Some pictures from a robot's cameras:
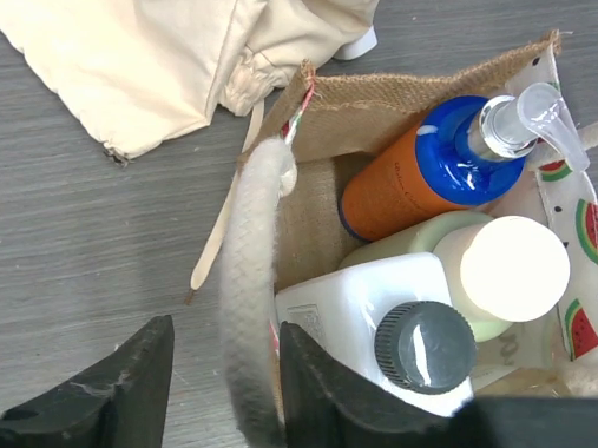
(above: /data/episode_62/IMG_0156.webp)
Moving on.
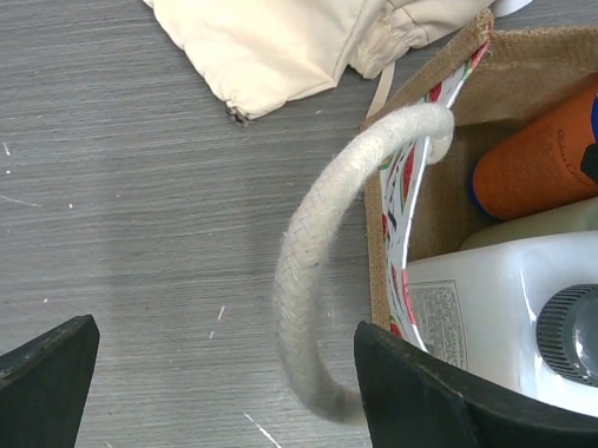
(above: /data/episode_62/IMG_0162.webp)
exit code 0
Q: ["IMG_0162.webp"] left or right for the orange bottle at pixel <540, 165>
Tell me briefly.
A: That's right.
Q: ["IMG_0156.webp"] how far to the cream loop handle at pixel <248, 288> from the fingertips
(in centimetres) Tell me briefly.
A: Something like 3.7 cm.
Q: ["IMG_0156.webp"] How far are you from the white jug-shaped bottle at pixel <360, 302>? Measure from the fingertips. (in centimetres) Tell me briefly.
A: roughly 6.8 cm
